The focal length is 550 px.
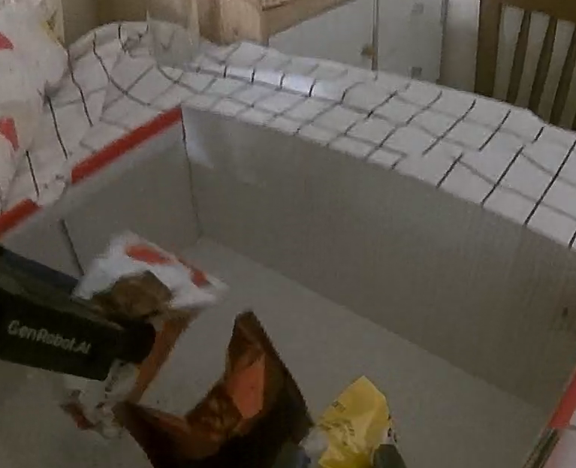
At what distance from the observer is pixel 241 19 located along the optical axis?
2.234 ft

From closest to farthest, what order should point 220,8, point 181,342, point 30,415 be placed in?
point 30,415 → point 181,342 → point 220,8

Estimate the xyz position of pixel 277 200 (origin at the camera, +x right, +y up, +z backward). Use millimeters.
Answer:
(-6, 20, -330)

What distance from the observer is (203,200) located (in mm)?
377

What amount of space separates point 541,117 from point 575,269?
997 mm

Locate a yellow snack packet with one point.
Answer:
(351, 424)

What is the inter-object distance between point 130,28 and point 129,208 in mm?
432

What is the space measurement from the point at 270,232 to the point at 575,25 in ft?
3.003

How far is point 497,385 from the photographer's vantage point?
281 mm

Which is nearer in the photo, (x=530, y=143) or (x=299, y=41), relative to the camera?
(x=530, y=143)

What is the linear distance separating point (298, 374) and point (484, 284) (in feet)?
0.375

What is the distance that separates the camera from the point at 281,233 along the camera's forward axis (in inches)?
13.49

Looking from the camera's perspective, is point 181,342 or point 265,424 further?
point 181,342

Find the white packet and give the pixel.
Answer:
(149, 281)

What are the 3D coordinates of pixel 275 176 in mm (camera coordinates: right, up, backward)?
(-7, 33, -322)

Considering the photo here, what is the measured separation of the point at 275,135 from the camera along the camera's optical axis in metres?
0.307

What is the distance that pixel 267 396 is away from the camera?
227mm

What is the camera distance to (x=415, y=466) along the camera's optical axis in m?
0.252

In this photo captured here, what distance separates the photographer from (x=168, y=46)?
679 millimetres
